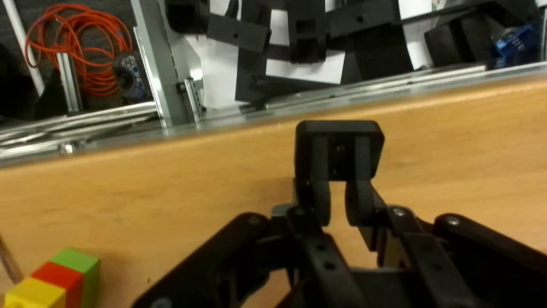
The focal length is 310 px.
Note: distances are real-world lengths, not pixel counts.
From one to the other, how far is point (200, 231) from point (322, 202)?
0.481 ft

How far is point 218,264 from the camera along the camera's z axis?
9.5 cm

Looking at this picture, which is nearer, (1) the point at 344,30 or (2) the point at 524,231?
(2) the point at 524,231

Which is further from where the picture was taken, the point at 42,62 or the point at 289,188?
the point at 42,62

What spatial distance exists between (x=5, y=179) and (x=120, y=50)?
1.052 metres

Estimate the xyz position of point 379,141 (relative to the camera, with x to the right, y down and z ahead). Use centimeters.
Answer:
(4.7, -0.6, 14.1)

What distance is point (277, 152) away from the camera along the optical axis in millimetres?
223

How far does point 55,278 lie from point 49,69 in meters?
1.292

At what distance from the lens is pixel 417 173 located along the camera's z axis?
21.6 centimetres

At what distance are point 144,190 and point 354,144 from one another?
0.176 m

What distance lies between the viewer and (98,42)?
1.188m

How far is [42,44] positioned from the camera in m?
1.207

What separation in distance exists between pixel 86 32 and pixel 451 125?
1354 millimetres

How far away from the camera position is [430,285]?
79 mm

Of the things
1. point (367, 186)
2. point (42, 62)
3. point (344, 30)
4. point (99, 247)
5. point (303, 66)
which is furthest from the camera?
point (42, 62)

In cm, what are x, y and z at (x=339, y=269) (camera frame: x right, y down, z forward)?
(1.8, 3.1, 8.7)

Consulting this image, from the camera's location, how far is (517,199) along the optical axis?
21.3cm

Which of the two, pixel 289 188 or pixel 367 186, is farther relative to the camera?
pixel 289 188

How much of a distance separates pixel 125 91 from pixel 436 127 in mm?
1155

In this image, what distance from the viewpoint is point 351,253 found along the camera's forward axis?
9.42 inches

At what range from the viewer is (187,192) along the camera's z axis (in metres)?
0.241

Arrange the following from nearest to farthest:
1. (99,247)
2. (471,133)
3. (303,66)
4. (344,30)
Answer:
(471,133) < (99,247) < (344,30) < (303,66)

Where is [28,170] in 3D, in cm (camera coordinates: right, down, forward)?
(-19.9, 1.2, 25.4)
